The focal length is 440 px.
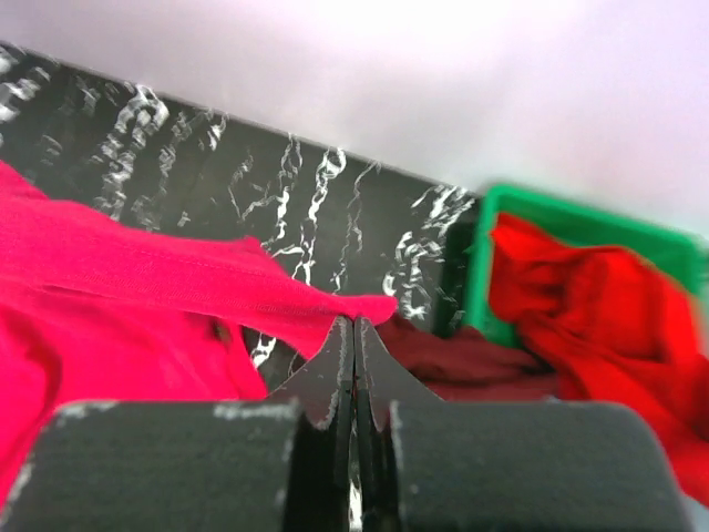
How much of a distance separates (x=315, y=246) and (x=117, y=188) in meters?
0.213

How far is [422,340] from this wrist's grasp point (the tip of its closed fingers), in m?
0.232

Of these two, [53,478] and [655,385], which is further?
[655,385]

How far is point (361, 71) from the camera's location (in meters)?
0.366

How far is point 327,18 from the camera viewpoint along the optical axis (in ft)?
1.056

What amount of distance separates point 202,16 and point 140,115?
0.544 feet

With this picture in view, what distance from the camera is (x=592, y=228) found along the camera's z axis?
1.533ft

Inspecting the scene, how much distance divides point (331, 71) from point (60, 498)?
1.296 ft

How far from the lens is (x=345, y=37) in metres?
0.335

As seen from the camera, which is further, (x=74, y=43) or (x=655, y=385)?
(x=74, y=43)

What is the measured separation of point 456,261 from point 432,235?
3.9 centimetres

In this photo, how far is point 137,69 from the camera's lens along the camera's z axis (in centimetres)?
45.0

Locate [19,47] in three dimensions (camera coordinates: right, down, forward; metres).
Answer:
(-0.371, -0.245, 0.470)

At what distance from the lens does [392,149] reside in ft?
1.531

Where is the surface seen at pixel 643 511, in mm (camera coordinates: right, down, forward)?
(19, 16, 29)

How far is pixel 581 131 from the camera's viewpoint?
363 millimetres

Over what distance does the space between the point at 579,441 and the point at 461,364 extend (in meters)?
0.320

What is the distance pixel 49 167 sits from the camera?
443 millimetres

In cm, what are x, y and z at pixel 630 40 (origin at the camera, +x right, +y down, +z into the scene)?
(17.4, -14.7, 27.4)

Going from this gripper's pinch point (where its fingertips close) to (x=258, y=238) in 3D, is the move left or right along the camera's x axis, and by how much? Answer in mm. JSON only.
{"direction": "left", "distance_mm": 104}

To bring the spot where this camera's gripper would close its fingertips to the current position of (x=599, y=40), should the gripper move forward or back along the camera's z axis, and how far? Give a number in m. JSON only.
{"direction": "forward", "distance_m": 0.130}

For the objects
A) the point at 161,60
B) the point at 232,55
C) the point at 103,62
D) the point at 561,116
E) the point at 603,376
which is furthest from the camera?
the point at 103,62

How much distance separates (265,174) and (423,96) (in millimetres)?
193

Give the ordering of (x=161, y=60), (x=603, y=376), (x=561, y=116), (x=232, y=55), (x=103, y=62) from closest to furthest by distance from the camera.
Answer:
(x=603, y=376) → (x=561, y=116) → (x=232, y=55) → (x=161, y=60) → (x=103, y=62)

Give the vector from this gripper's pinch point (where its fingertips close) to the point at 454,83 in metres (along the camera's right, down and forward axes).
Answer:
(0.079, -0.171, 0.201)

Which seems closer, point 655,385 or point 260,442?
point 260,442

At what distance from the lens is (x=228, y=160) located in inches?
18.64
